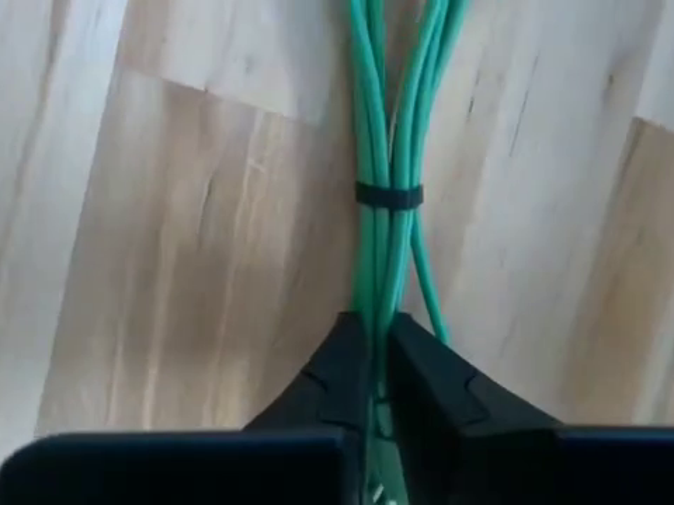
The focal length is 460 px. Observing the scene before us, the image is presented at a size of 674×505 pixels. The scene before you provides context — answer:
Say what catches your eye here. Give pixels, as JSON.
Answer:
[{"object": "black tie", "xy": [388, 197]}]

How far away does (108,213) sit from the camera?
8.9 centimetres

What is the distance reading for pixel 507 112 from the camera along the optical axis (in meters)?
0.108

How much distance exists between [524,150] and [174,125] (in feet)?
0.266

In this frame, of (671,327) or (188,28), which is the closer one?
(188,28)

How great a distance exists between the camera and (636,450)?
34 mm

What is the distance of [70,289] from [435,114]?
0.281 feet

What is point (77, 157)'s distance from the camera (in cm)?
8.6

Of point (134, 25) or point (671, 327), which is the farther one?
point (671, 327)

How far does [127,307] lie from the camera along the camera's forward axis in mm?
93

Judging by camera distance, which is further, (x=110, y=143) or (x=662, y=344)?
(x=662, y=344)

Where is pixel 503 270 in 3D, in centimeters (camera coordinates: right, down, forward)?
(4.2, 0.4, 11.6)

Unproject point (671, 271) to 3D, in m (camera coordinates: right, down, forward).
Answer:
(0.098, 0.006, 0.132)

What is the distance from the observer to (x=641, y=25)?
0.375ft

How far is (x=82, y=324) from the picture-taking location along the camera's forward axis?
0.091 m

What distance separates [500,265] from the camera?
116mm

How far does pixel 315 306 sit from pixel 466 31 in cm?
7.1
